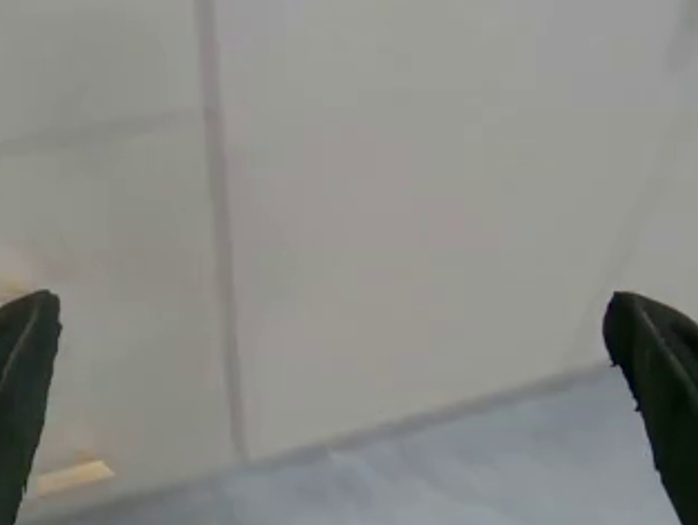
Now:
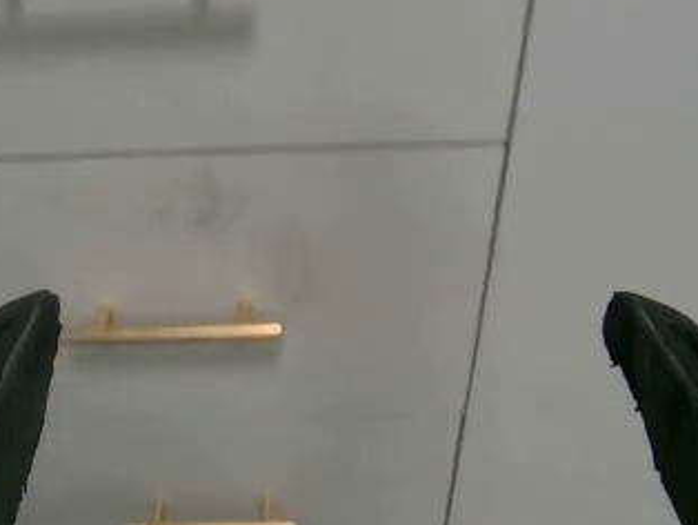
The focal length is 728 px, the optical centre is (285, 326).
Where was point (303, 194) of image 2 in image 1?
[41, 180]
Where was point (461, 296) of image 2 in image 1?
[203, 240]
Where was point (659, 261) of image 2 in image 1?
[354, 181]
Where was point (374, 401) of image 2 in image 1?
[152, 342]
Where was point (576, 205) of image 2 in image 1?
[279, 149]
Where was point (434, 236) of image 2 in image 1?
[167, 195]
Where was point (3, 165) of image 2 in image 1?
out of view
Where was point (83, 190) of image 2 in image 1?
out of view
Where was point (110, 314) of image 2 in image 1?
out of view
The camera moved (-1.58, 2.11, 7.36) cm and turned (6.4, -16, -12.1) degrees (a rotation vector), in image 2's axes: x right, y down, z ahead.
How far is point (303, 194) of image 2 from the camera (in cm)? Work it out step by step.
In image 1: (41, 180)
Lens distortion: small
With the camera's turn undone = (41, 180) rotated by (-6.4, 16, 12.1) degrees = (279, 244)
Disparity in y = 244 - 194 = 50 px
Pixels from centre = 244 - 326 = -82 px
Depth = (focal length * move down - pixels from centre * move ahead) / disparity = (728 * 2.11 - (-82) * 7.36) / 50 = (1536.08 - (-603.52)) / 50 = 2139.6 / 50 = 42.8 cm
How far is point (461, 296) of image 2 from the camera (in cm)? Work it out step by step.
In image 1: (203, 240)
Lens distortion: small
With the camera's turn undone = (203, 240) rotated by (-6.4, 16, 12.1) degrees = (418, 327)
Disparity in x = 418 - 461 = -43 px
Pixels from centre = 418 - 285 = 133 px
Depth = (focal length * move right - pixels from centre * move ahead) / disparity = (728 * (-1.58) - 133 * 7.36) / (-43) = (-1150.24 - 978.88) / (-43) = -2129.12 / (-43) = 49.5 cm
